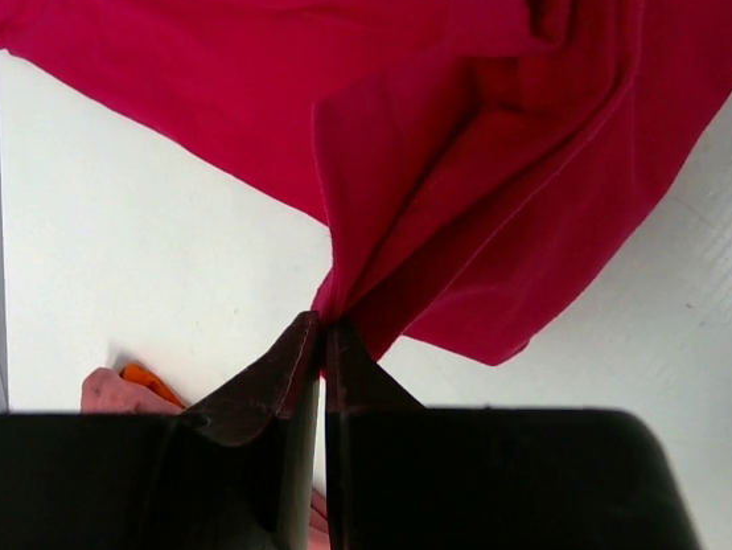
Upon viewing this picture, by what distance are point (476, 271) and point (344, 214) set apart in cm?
5.9

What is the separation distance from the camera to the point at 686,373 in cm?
20.7

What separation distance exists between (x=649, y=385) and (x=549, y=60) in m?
0.140

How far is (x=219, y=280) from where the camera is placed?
31.4 centimetres

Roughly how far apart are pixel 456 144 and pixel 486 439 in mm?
137

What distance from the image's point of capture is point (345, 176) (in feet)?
0.478

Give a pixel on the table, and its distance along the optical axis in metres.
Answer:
(167,233), 0.321 metres

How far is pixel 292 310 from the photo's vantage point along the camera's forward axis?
29.4cm

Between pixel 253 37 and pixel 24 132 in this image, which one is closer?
pixel 253 37

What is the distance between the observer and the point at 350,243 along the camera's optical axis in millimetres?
148

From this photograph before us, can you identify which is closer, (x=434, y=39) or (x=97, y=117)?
(x=434, y=39)

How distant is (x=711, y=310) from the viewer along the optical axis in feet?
0.639

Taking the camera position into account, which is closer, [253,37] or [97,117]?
[253,37]

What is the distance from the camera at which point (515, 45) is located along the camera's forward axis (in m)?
0.148

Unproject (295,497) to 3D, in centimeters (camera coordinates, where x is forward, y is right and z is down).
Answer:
(6.1, -0.8, 2.6)

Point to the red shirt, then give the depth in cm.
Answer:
[456,139], 16.2 cm

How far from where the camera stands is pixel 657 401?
0.710 feet

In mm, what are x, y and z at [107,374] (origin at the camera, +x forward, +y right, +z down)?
(374, -192, 74)

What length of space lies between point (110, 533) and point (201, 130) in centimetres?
26.6
